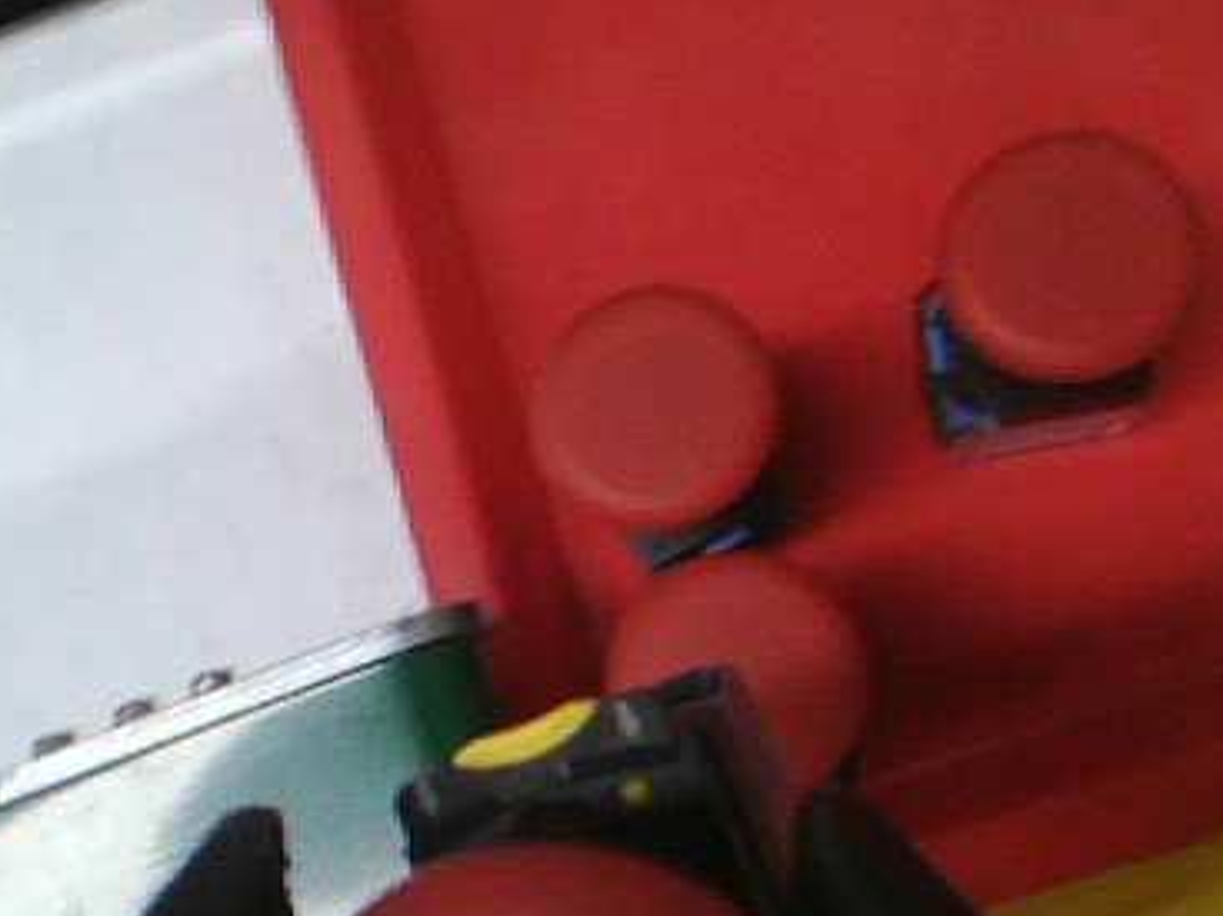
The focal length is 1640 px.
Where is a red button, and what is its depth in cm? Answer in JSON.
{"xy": [1068, 248], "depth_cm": 24.4}
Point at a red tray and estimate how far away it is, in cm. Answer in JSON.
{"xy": [691, 4], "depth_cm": 34.3}
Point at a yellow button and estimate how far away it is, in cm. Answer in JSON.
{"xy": [551, 731], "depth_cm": 12.2}
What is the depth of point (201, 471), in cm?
34.3
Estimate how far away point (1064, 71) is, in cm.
32.7
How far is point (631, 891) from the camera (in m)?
0.096
